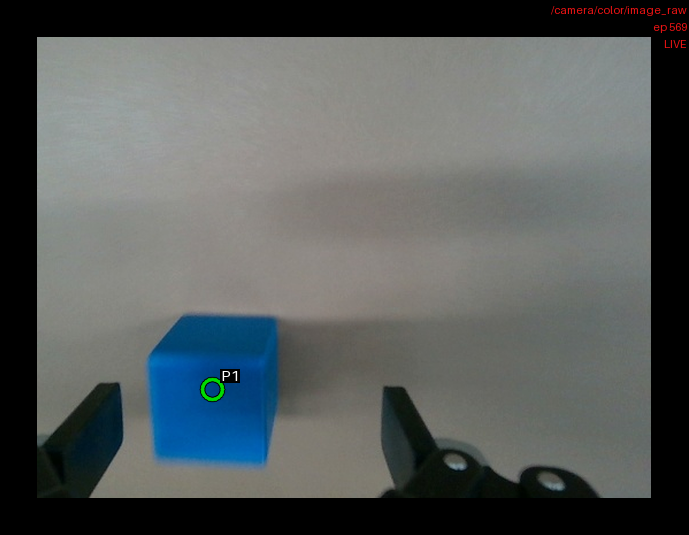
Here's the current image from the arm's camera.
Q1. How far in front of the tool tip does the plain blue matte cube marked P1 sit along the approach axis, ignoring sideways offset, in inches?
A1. 0.6

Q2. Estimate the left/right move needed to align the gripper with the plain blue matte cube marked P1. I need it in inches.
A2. 0.7 to the left

